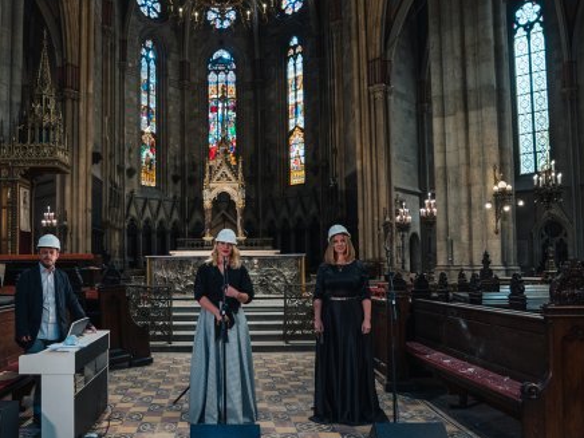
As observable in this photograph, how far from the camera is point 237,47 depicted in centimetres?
3174

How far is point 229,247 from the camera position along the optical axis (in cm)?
476

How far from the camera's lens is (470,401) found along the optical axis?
6.87 meters

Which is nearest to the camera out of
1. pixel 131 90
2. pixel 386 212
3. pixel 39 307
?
pixel 39 307

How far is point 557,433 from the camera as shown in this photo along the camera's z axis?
433cm

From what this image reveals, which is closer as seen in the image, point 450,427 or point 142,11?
point 450,427

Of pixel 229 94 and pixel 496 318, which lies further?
pixel 229 94

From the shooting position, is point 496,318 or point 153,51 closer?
point 496,318

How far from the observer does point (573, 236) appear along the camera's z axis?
960 inches

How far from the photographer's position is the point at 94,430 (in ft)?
16.4

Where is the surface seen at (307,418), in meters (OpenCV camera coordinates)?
(0.14, 2.12, 5.76)

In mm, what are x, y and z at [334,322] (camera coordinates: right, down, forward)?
(399, 1040, 5536)

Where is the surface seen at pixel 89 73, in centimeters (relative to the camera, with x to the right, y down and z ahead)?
(-821, -590, 2129)

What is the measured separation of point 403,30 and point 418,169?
655 centimetres

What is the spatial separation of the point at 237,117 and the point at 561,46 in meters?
15.7

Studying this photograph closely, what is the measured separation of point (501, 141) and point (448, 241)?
2700 millimetres

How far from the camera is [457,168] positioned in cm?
1428

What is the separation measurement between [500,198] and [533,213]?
13.4 metres

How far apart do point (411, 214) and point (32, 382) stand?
22249mm

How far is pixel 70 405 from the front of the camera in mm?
3956

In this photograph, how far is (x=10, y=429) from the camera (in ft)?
12.6

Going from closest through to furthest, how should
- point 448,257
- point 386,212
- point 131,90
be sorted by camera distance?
point 448,257 → point 386,212 → point 131,90

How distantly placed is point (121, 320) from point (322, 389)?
4432 millimetres
